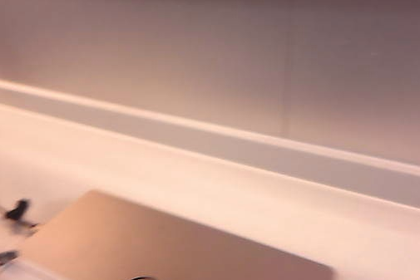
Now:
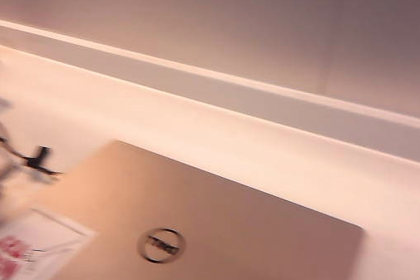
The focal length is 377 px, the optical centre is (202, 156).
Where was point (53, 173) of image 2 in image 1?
[33, 225]
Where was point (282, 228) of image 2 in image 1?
[255, 268]
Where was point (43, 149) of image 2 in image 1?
[22, 202]
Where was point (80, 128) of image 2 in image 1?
[59, 179]
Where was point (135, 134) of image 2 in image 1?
[113, 182]
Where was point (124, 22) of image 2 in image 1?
[102, 77]
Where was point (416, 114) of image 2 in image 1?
[373, 154]
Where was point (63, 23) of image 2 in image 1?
[43, 79]
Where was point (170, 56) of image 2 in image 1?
[146, 107]
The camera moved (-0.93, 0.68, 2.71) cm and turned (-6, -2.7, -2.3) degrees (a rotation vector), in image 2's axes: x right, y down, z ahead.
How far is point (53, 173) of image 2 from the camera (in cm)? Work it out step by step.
Same point in image 1: (33, 225)
Lens distortion: small
Corrected for the turn = (33, 225) rotated by (6, 2.7, 2.3) degrees = (54, 178)
Shift in y = 178 − 173 = 5 px, too small to triangulate
Depth by eye ≈ 45.7 cm
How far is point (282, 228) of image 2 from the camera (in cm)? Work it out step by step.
Same point in image 1: (255, 268)
Lens distortion: small
Corrected for the turn = (255, 268) rotated by (6, 2.7, 2.3) degrees = (268, 229)
Shift in x = 268 − 282 = -14 px
Pixels from centre = 268 − 202 = 66 px
Depth = (focal length × move right − pixels from centre × move ahead) ÷ shift = (377 × (-0.93) − 66 × 2.71) ÷ (-14) = (-350.61 − 178.86) ÷ (-14) = -529.47 ÷ (-14) = 37.8 cm
